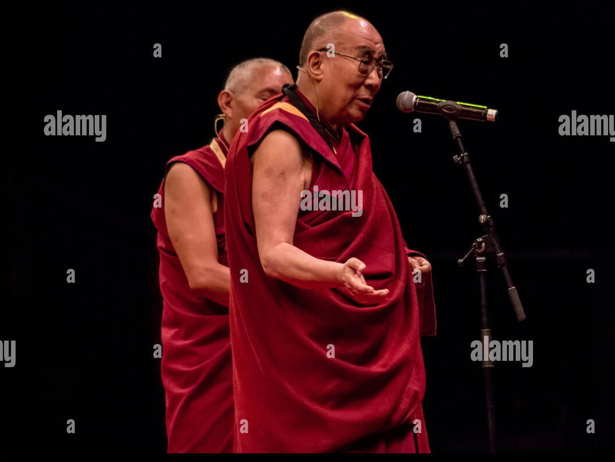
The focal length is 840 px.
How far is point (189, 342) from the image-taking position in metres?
2.35

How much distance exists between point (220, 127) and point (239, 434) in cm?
198

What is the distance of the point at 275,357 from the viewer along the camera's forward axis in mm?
1754

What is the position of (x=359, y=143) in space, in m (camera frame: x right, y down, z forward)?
(0.13, -0.21, 2.01)

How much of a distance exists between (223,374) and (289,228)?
77 centimetres

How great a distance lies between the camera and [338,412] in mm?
1736

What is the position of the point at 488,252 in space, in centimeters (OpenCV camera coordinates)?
(49, 6, 227)

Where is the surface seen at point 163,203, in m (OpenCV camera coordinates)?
(-0.43, -0.08, 2.49)

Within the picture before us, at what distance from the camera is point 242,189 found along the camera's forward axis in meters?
1.78

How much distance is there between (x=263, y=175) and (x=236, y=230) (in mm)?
167

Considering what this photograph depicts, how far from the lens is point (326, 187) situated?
1778mm

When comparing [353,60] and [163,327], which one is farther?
[163,327]

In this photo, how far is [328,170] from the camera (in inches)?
70.6

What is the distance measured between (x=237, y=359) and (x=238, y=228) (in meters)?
0.28

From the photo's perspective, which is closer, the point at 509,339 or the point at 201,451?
the point at 201,451

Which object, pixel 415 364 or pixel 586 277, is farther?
pixel 586 277

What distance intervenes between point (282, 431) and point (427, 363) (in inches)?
82.1

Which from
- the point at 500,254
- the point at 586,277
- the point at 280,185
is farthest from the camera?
the point at 586,277

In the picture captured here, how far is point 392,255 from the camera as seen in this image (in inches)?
72.3

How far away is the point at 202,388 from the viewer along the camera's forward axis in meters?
2.33

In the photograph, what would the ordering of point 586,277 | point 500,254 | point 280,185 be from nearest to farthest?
point 280,185 < point 500,254 < point 586,277

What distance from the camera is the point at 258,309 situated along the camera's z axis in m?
1.78

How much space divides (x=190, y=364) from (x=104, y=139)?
1207 mm
